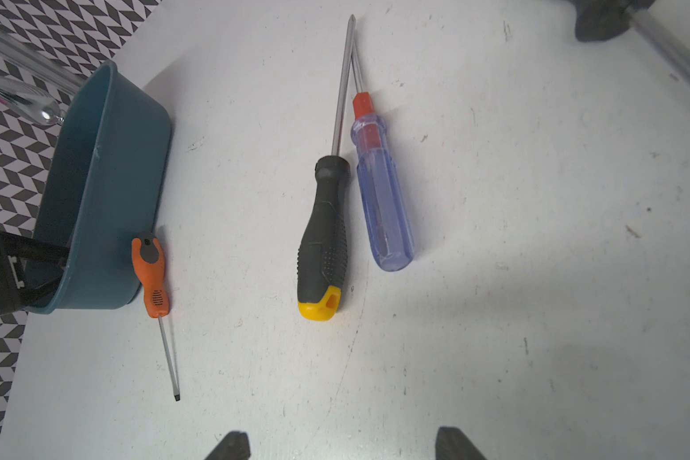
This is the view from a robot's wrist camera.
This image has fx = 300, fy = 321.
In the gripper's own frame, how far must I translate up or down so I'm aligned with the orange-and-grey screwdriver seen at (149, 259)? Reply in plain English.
The up/down move of the end effector in its own frame that lines it up with the orange-and-grey screwdriver seen at (149, 259) is 2.7 cm down.
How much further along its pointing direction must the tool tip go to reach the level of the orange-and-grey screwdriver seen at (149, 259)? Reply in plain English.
The gripper's remaining advance to be level with the orange-and-grey screwdriver is 18.4 cm.
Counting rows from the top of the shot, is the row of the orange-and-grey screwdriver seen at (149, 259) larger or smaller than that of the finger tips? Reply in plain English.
The row number is smaller for the orange-and-grey screwdriver seen at (149, 259).
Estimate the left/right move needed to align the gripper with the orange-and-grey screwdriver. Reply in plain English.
With respect to the gripper tips, the lateral displacement of the orange-and-grey screwdriver is 16.4 cm to the left.
